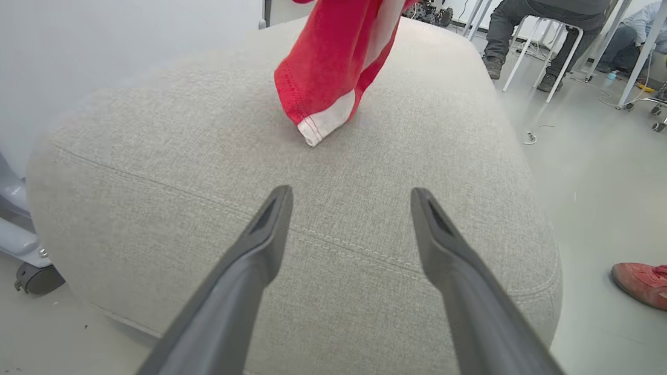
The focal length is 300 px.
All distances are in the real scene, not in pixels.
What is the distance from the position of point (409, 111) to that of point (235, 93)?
199 millimetres

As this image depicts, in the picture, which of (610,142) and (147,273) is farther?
(610,142)

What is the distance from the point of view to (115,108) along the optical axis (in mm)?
290

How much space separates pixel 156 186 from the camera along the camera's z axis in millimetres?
248

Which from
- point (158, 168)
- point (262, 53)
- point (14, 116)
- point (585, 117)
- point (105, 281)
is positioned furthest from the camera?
point (585, 117)

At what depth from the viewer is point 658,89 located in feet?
7.25

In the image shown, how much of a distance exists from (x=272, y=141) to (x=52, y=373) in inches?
18.07

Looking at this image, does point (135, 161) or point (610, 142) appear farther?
point (610, 142)

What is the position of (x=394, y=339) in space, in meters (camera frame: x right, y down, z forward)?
(0.046, 0.116, 0.225)

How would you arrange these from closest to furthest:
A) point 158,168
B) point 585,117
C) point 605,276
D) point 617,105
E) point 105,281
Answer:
point 158,168
point 105,281
point 605,276
point 585,117
point 617,105

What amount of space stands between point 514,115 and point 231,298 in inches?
66.13

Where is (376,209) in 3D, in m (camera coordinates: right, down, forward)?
(0.035, 0.017, 0.240)

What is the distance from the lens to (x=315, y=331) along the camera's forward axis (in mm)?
239

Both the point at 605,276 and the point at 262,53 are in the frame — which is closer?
the point at 262,53

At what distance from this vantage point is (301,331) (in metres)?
0.24

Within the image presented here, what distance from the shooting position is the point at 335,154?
27.1 centimetres

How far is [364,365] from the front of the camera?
0.800 ft

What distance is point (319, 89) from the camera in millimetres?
232

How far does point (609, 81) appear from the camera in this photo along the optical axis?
8.076 feet

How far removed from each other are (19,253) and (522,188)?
71.1 centimetres

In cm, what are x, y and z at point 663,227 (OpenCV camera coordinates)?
(110.1, 13.5, 90.6)

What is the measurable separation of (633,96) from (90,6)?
3.30 metres

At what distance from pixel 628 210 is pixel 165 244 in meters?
1.34
